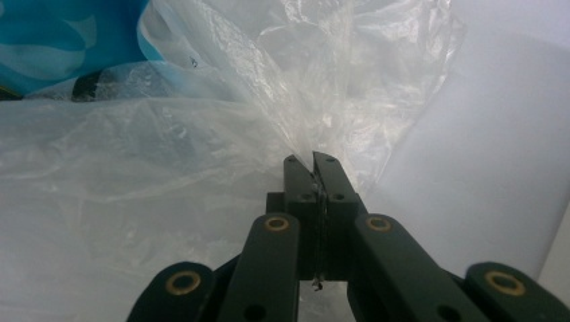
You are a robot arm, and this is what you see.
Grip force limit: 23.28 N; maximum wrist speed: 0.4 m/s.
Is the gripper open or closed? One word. Closed
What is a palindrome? A palindrome is a word or phrase that reads the same forwards and backwards.
How far away does point (x=36, y=22) sit from the point where this was shot? 7.5 cm
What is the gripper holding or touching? The gripper is pinching clear, crinkled plastic between its fingertips.
closer to camera: the pouch @ (x=61, y=40) or point (x=514, y=192)? The pouch @ (x=61, y=40)
What depth does the camera see point (x=43, y=38) at? 8.0 cm
Which is at less depth: point (x=241, y=163) or point (x=274, y=236)? Point (x=274, y=236)
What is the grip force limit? The grip force limit is 23.28 N.
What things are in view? Clear plastic bag, blue printed packaging, black gripper, white surface
